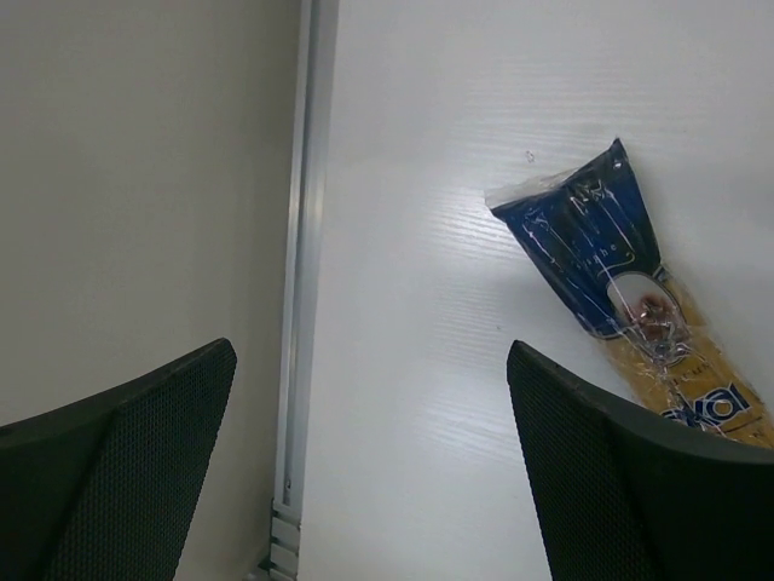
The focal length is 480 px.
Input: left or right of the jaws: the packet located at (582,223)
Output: right
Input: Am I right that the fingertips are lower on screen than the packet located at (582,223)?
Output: yes
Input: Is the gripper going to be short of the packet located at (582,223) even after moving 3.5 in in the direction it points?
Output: yes
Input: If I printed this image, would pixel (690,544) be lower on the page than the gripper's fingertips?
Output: yes
